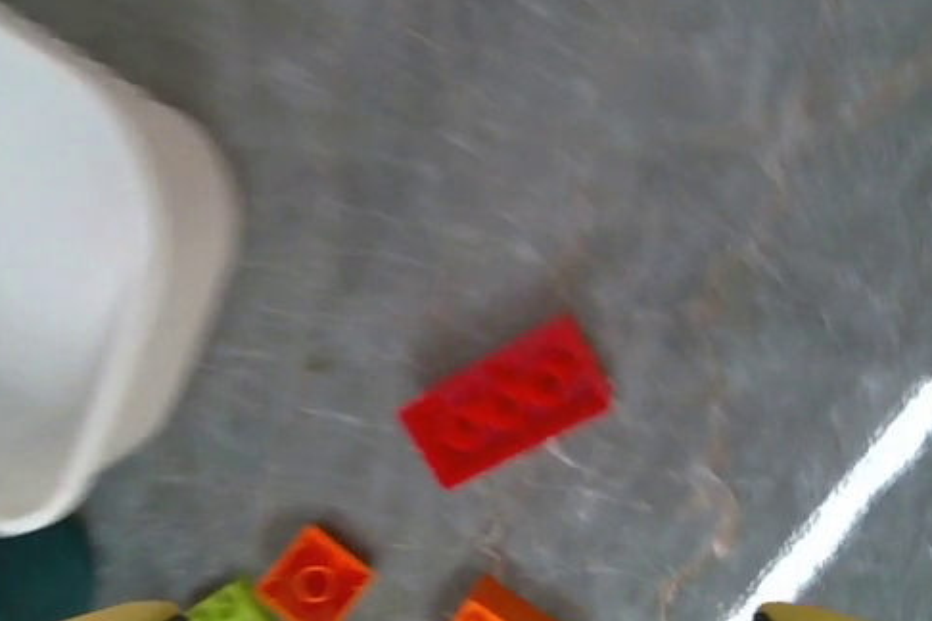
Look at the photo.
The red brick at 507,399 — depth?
Around 24.1 cm.
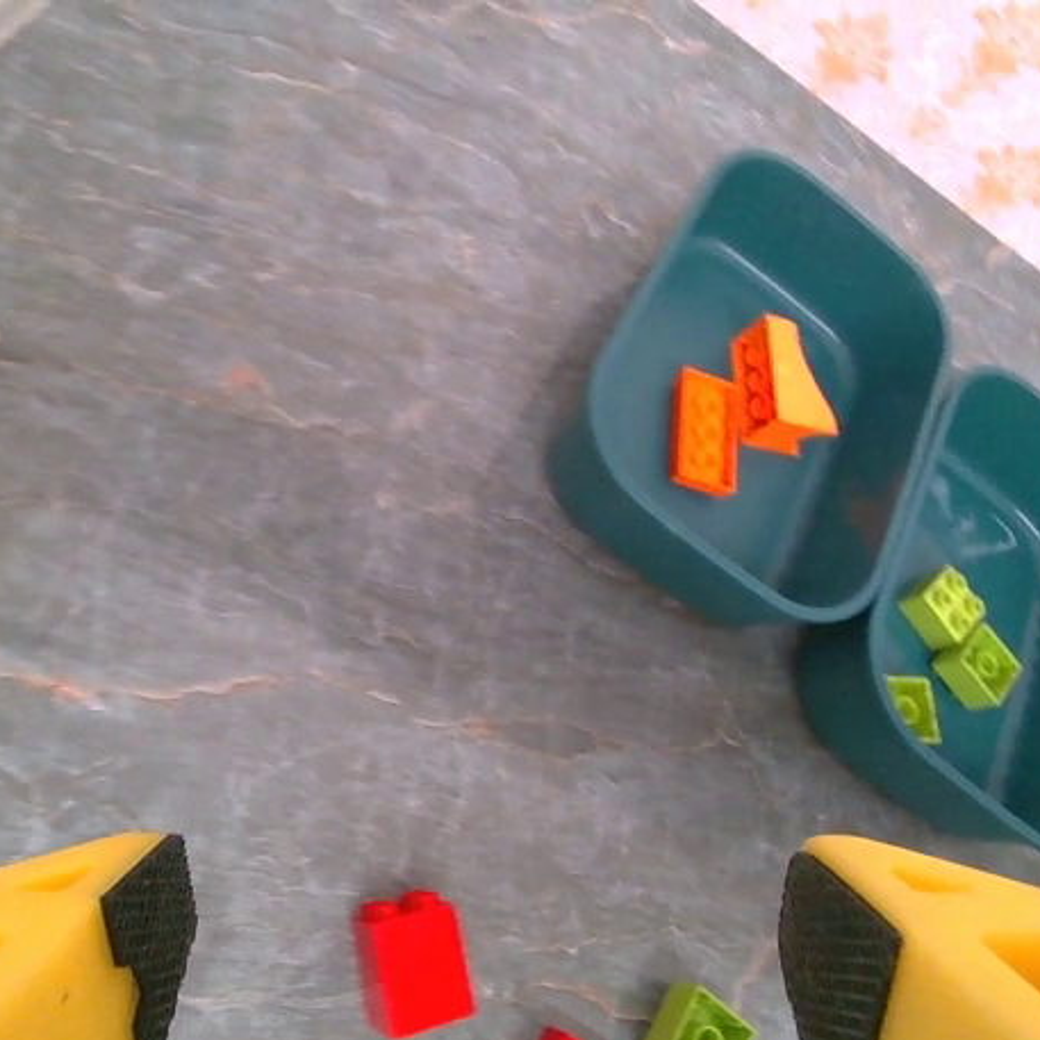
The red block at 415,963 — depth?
Around 31.0 cm.
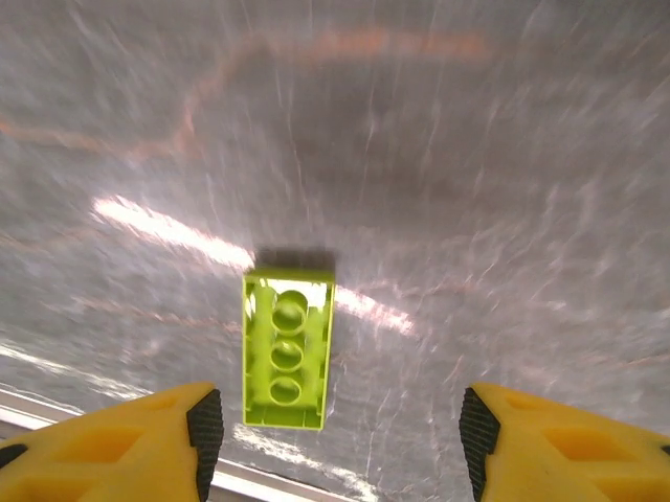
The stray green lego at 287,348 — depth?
Around 15.3 cm.
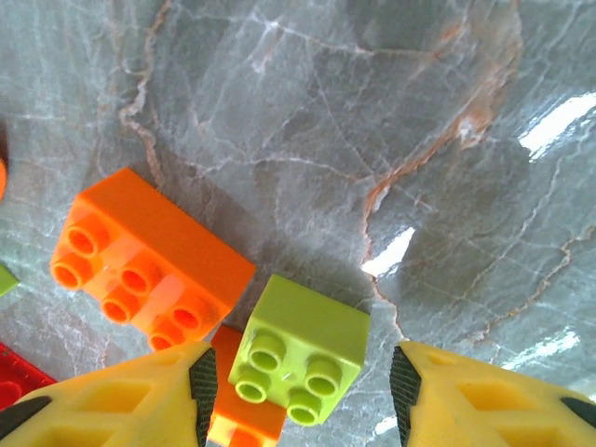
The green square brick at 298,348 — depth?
Around 9.2 cm.
